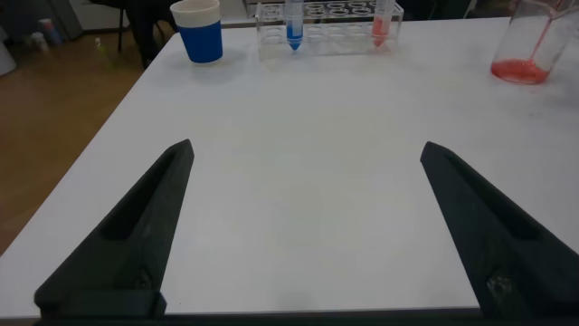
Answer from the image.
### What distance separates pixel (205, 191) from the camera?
About 293 mm

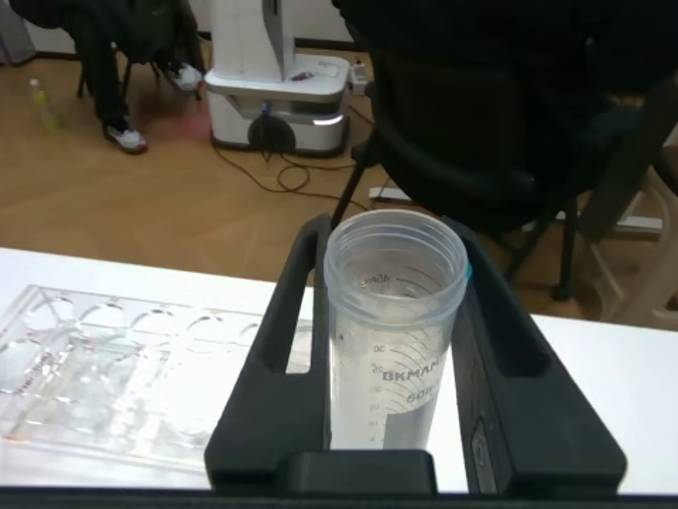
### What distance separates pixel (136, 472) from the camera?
About 299 mm

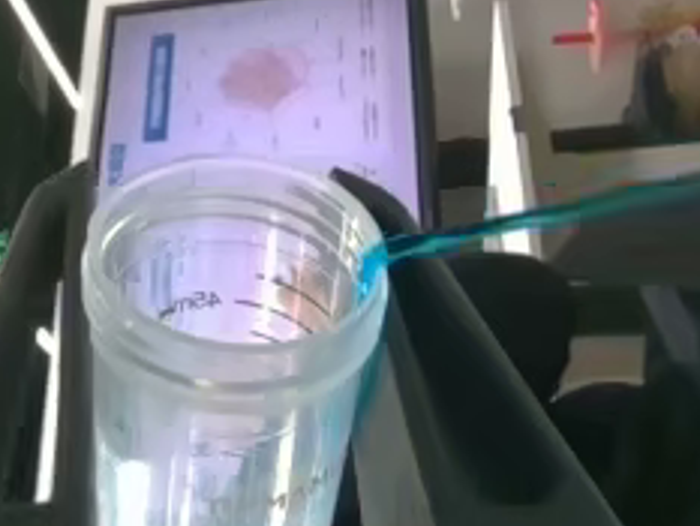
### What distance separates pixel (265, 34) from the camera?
About 3405 mm

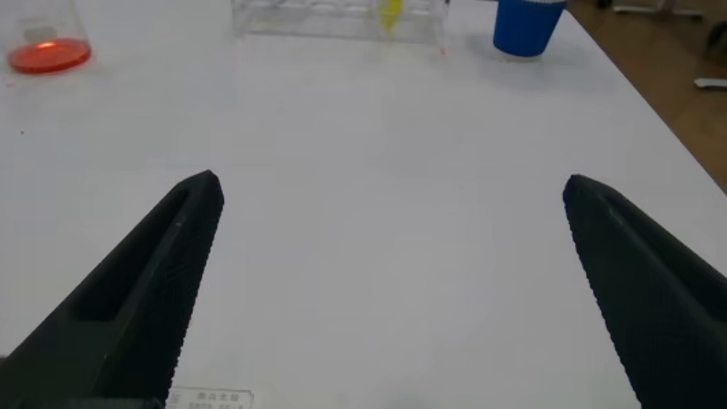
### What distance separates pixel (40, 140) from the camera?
About 346 mm

